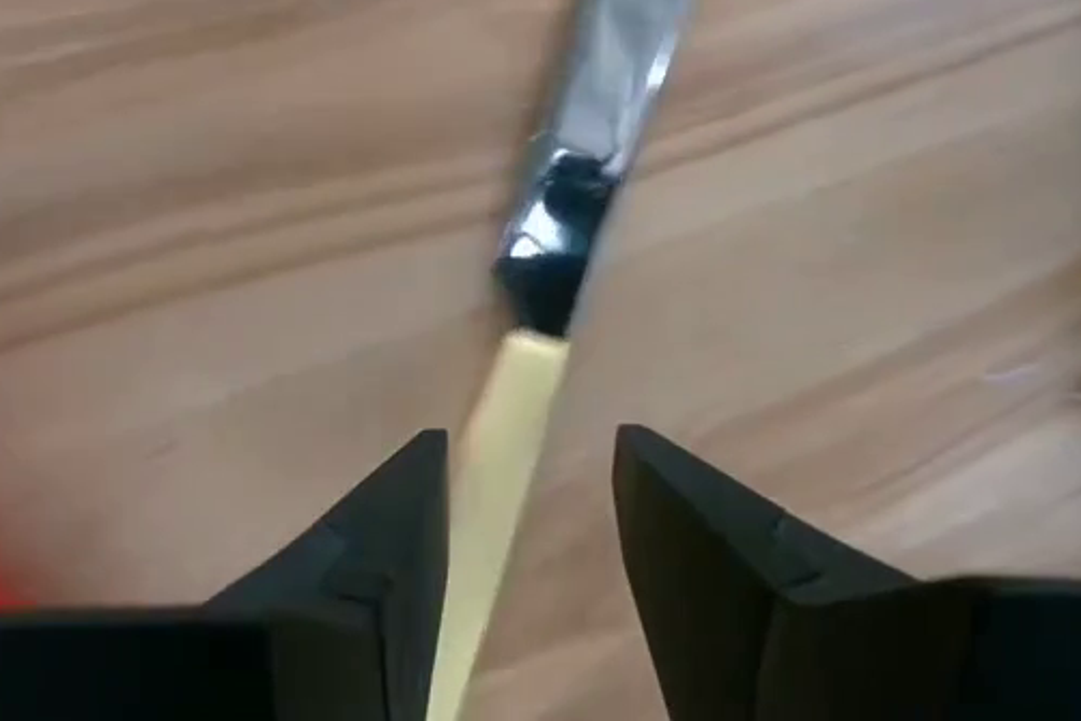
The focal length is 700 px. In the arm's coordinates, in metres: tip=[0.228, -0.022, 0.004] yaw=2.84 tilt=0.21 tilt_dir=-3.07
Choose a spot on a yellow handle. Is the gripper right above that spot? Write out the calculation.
Yellow handle: pixel (507, 412)
Spot straight below the gripper: (512, 428)
Error right in the picture ~ -0.001 m
Error up in the picture ~ 0.003 m
Picture right, in the arm's axes = (cos(yaw), sin(yaw)) = (cos(2.84), sin(2.84)) = (-0.955, 0.297)
Picture up, in the arm's axes = (-sin(yaw), cos(yaw)) = (-0.297, -0.955)
Move = error right * picture right + error up * picture up = -0.001 * (-0.955, 0.297) + 0.003 * (-0.297, -0.955) = (0.000, -0.003) m
Target = tip + move = (0.228, -0.022) + (0.000, -0.003) = (0.228, -0.025) m
Length of the move = sqrt(0.000**2 + (-0.003)**2) = 0.003 m
Lined up (within 0.02 m)? 0.003 < 0.02, so yes
